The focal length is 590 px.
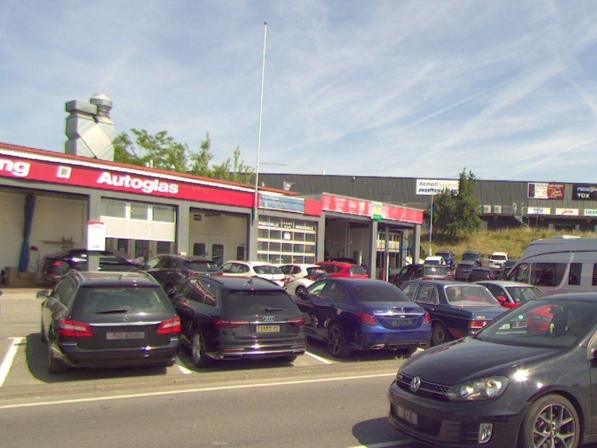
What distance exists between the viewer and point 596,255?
1437 cm

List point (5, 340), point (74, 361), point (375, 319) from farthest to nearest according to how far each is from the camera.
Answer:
point (5, 340), point (375, 319), point (74, 361)

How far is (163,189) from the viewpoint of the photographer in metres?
25.2

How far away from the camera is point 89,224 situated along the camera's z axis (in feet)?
75.3

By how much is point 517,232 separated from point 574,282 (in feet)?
188

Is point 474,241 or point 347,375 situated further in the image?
point 474,241

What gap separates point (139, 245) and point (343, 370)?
76.5 ft

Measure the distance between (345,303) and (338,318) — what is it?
31 cm

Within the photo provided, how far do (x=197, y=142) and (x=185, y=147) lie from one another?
45.4 inches

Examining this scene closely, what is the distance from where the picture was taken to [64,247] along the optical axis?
986 inches

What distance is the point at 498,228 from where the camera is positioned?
2852 inches

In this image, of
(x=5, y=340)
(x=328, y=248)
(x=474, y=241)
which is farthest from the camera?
(x=474, y=241)

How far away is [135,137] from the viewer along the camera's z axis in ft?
161

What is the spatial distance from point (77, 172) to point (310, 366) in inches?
636

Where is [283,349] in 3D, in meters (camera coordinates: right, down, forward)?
(-0.24, 2.01, 9.76)

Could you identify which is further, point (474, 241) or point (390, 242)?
point (474, 241)

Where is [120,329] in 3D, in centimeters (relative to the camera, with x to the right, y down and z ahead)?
(-257, 151, 903)

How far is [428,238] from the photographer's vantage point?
6580cm

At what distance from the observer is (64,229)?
2864cm

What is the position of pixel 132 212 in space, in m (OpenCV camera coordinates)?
(-7.35, -0.43, 28.13)

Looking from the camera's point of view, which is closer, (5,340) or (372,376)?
(372,376)

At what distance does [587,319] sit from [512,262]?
11970 millimetres

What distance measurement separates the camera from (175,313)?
9449 millimetres
